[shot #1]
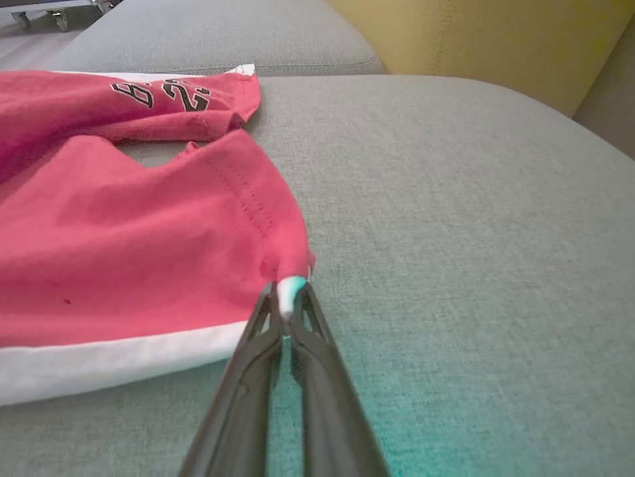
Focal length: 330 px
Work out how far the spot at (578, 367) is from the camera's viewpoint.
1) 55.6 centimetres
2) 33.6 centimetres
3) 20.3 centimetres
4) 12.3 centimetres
4

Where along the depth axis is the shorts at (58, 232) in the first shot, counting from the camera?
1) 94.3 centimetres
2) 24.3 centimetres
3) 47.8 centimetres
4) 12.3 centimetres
4

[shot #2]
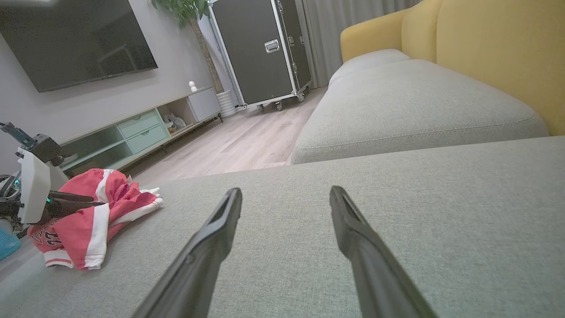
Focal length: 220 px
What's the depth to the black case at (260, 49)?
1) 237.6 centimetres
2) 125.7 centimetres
1

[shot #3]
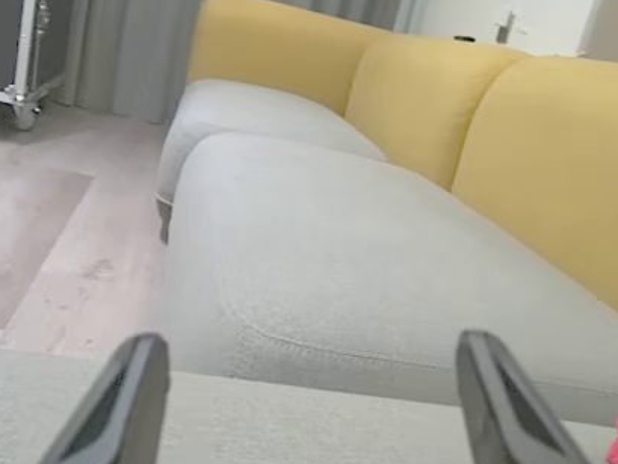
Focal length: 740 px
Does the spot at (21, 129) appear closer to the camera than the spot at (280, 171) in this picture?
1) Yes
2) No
2

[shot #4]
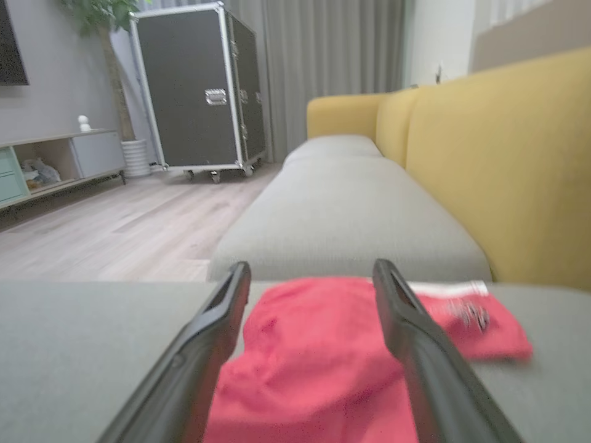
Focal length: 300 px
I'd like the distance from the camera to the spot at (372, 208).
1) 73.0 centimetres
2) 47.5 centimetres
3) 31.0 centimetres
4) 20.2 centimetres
1

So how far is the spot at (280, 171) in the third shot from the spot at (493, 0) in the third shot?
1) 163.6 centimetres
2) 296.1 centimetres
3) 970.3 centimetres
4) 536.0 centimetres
1

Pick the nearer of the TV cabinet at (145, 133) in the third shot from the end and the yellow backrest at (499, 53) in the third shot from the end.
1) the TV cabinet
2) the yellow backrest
2

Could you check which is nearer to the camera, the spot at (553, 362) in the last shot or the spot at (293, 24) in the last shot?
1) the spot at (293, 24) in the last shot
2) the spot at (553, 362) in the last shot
2

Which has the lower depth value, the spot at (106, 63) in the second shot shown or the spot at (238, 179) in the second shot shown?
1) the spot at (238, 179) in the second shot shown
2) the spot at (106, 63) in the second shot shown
1

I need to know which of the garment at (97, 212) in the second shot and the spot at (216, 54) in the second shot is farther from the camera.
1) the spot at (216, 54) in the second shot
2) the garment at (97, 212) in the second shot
1

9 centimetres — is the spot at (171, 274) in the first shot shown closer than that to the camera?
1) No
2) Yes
1

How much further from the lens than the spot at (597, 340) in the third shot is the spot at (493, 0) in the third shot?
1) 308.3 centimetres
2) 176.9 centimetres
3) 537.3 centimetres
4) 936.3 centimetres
2

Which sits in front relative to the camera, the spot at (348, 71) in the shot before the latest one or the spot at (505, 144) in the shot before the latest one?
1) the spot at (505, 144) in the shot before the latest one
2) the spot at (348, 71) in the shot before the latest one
1

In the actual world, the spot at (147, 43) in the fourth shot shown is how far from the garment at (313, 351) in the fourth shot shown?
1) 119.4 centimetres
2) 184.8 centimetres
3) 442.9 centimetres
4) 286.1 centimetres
4

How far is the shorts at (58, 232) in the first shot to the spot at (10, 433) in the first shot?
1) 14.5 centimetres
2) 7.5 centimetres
2

